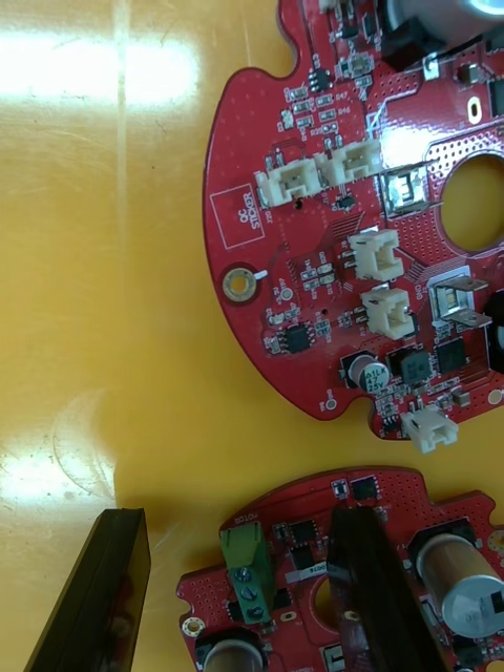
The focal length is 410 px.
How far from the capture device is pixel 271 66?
7.6 cm

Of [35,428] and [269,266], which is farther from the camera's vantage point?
[35,428]

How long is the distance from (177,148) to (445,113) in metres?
0.049

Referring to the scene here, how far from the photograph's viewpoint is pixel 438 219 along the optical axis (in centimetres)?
7.7

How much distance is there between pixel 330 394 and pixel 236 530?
0.158 feet

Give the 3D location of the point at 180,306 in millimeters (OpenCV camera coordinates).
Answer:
(-13, -4, 89)

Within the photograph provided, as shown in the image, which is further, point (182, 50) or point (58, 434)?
point (58, 434)

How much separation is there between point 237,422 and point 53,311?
0.048 meters

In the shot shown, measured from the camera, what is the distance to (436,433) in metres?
0.084

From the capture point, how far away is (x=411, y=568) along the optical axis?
0.353 feet

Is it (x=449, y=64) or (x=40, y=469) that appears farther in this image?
(x=40, y=469)

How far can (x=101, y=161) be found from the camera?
80 millimetres

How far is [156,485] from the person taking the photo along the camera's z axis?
0.103 metres

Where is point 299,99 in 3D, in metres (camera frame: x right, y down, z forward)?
(0.009, -0.037, 0.067)

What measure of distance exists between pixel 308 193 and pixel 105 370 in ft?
0.192

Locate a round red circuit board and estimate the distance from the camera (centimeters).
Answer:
[273, 546], 10.7 centimeters

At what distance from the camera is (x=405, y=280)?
7.9 centimetres

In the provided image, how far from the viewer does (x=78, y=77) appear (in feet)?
0.246
